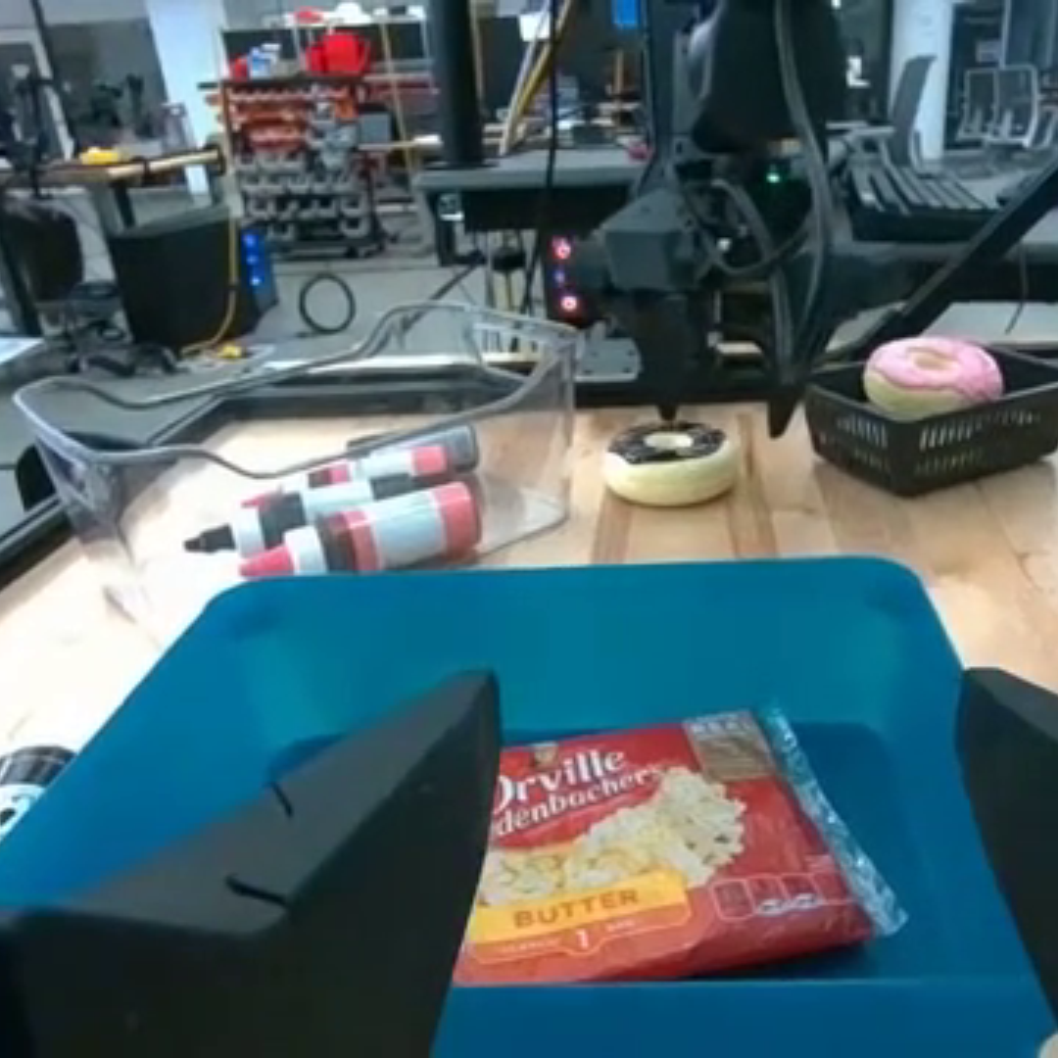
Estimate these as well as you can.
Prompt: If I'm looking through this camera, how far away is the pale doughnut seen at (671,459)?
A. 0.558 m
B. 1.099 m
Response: A.

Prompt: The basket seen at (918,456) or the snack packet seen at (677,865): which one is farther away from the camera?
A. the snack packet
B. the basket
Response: B.

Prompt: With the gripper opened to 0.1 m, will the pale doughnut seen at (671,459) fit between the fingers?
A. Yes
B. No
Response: A.

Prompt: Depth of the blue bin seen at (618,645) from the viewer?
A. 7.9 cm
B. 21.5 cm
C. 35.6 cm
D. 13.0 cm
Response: C.

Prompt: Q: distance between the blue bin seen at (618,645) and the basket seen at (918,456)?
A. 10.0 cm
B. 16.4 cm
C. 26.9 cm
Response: C.

